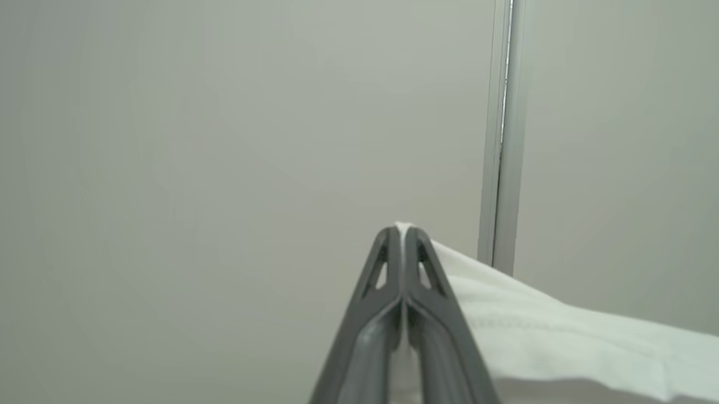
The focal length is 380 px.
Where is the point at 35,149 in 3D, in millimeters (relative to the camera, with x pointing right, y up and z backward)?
(-508, 83, -647)

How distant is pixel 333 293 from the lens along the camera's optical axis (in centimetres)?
66.5

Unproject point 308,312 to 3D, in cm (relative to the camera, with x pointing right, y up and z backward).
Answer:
(-8.6, -19.3, -66.5)

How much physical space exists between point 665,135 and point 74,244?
3.524ft

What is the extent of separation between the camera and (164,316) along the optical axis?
660mm

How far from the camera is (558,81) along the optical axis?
65.4 cm

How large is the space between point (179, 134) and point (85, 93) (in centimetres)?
15.6

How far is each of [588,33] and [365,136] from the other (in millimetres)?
460

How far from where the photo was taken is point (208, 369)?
0.663 meters

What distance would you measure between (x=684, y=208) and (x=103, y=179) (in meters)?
1.059

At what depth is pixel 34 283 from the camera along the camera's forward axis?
653 millimetres

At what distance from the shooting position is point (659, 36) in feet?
2.139

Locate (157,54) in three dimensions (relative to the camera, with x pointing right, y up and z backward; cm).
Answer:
(-32.1, 23.6, -64.8)

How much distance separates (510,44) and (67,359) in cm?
92.6

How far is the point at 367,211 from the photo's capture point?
662 millimetres

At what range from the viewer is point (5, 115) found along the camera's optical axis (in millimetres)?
644

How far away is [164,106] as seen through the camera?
650 millimetres

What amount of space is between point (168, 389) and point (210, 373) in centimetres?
7.2
